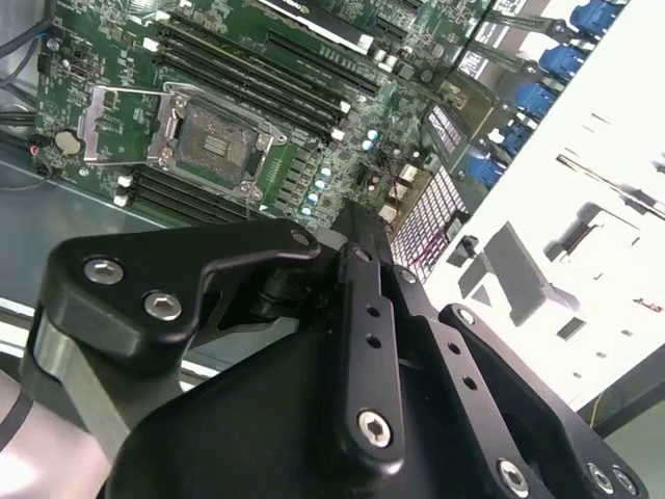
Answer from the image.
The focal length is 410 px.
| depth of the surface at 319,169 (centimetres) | 35.3 |
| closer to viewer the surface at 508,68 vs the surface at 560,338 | surface at 508,68 |
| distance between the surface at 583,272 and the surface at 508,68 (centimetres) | 26.3 |
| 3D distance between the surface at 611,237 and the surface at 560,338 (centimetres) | 11.2 |
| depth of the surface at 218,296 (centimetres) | 9.7 |
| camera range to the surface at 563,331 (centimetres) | 41.4 |
